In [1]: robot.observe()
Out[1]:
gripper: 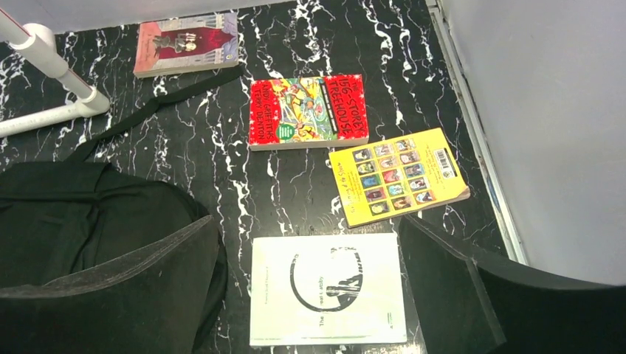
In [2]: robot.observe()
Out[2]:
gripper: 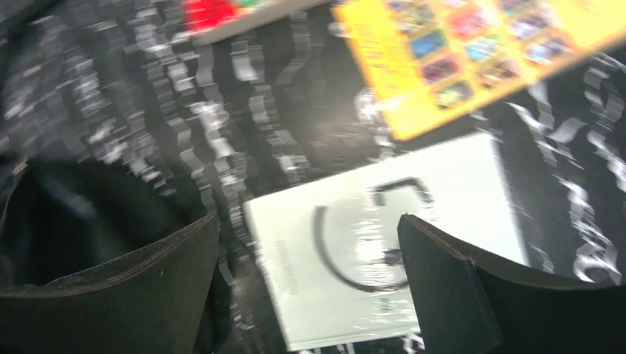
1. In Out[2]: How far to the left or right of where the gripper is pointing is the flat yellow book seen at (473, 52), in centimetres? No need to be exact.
right by 14
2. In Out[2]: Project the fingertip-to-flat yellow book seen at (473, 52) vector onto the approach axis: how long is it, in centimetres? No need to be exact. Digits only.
16
